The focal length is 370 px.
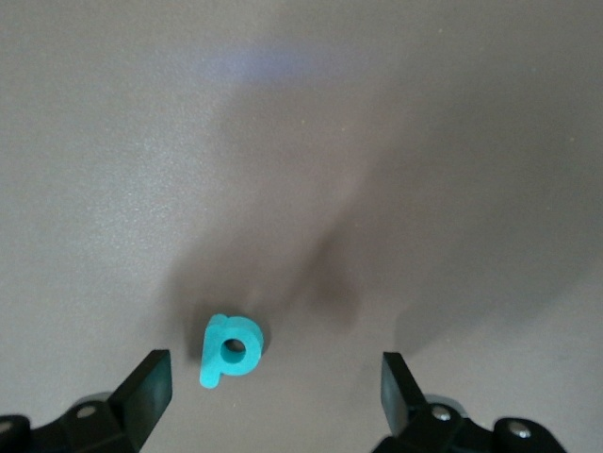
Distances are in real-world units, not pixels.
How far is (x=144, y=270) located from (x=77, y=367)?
59mm

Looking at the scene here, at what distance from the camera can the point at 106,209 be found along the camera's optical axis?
0.14 metres

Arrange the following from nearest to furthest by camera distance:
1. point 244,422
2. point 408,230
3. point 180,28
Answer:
point 180,28 < point 408,230 < point 244,422

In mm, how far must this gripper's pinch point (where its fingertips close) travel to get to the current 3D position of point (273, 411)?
28

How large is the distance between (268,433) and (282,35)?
0.570 ft

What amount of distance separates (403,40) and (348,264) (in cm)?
8.7

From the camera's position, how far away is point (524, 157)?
0.14 meters

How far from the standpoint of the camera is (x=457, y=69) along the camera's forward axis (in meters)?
0.13

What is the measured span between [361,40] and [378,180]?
51mm

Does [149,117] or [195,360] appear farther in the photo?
[195,360]

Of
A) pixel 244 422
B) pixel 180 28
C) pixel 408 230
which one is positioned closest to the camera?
pixel 180 28

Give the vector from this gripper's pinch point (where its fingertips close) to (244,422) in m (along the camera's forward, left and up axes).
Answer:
(0.009, 0.017, -0.033)

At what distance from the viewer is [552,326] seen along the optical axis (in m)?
0.16

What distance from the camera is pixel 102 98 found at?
0.13 meters

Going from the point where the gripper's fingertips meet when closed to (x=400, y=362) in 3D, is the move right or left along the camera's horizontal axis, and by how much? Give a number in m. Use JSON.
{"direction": "right", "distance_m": 0.047}

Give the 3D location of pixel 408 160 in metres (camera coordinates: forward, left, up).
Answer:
(0.141, -0.040, 0.026)

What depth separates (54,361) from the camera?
16.3cm

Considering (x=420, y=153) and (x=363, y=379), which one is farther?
(x=363, y=379)

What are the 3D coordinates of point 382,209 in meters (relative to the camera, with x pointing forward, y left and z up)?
(0.146, -0.032, 0.007)

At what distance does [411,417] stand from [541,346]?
9.0 cm

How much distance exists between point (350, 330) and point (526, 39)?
5.17 inches

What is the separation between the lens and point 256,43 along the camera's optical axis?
13.0 centimetres

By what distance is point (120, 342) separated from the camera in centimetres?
16.1

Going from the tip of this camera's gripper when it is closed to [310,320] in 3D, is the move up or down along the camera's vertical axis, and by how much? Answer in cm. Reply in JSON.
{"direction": "up", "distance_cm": 2.0}

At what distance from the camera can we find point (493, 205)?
14.6 cm

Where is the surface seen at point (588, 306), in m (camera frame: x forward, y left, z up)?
(0.158, -0.124, -0.034)
